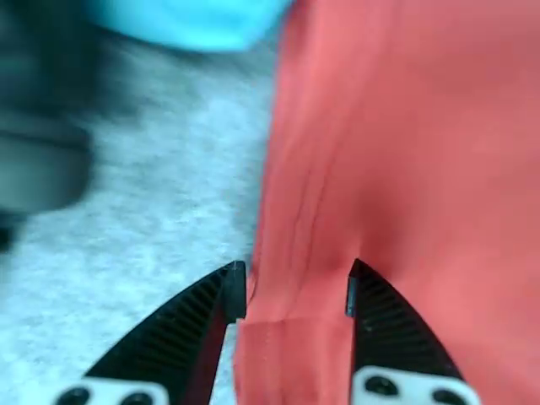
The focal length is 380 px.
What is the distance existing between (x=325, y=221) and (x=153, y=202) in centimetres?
5.4

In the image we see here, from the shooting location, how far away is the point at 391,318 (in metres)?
0.094

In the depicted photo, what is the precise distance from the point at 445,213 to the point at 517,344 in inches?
2.12

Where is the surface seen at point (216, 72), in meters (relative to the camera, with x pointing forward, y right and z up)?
(0.099, -0.012, 0.032)

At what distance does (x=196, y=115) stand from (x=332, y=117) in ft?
0.122

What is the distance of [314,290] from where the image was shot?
0.433 ft

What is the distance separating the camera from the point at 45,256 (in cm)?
12.9

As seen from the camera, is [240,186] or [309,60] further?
[240,186]

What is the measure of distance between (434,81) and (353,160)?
29 mm

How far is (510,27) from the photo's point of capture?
9.3cm

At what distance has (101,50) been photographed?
0.096 metres

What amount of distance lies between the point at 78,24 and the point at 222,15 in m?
0.033

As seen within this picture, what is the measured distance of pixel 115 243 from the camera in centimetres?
12.6

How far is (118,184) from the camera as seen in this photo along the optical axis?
11.5cm

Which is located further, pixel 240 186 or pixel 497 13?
pixel 240 186

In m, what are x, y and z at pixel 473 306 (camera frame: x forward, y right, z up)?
(0.126, 0.069, -0.035)

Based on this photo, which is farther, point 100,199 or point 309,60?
point 100,199

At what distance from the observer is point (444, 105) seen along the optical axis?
0.343ft

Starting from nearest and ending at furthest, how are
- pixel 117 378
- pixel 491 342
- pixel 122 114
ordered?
pixel 117 378
pixel 122 114
pixel 491 342

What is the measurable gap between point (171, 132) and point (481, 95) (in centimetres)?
8.4

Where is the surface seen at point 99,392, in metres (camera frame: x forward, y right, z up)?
(0.071, -0.030, -0.036)

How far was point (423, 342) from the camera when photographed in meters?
0.086

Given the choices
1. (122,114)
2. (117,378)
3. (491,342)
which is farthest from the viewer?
(491,342)
